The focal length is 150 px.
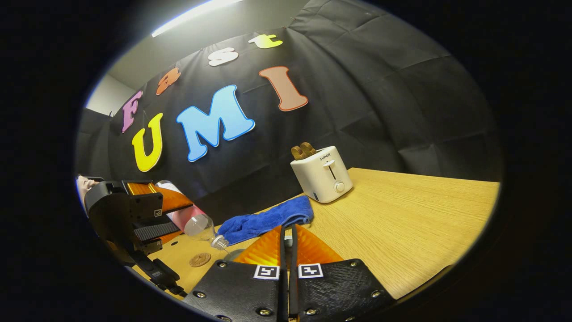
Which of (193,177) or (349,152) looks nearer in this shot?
(193,177)

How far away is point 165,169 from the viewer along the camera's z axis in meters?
0.555

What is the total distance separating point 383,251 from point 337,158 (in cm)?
31.4

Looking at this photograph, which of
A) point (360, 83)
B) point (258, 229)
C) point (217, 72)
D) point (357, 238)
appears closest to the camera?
point (357, 238)

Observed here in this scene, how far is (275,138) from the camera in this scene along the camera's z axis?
649mm

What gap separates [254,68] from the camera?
2.156ft

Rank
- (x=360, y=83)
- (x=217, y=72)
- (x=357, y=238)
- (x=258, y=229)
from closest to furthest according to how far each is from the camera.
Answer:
1. (x=357, y=238)
2. (x=258, y=229)
3. (x=360, y=83)
4. (x=217, y=72)

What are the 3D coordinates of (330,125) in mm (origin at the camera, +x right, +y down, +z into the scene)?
(226, -234, 699)

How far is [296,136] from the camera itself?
67.0 cm

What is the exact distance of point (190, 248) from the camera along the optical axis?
1.226 ft

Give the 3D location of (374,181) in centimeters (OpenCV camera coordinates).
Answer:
(27.5, 6.0, 38.5)

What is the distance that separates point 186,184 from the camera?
575mm

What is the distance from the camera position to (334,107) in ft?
2.224

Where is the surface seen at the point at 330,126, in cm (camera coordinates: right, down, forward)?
(23.0, -22.6, 69.9)

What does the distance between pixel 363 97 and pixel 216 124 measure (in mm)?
729

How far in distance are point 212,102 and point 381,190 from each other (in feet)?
2.729

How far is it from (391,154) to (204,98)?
100.4cm

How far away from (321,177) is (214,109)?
0.621 meters

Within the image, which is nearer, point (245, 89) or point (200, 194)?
point (200, 194)

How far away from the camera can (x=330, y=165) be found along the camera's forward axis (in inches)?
15.27

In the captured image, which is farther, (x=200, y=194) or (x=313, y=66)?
(x=313, y=66)

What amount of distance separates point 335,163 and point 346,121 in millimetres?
398

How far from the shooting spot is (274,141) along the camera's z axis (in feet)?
2.126
